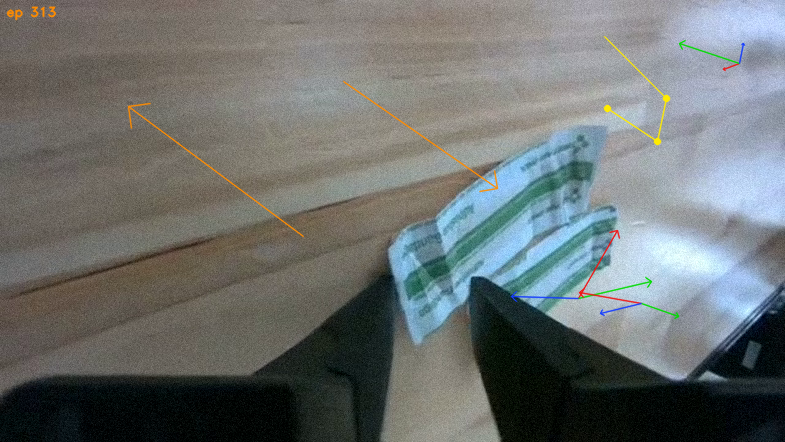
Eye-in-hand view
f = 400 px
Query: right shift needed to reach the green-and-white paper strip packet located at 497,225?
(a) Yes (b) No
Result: a
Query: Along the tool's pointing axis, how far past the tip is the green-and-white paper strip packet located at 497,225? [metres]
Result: 0.019 m
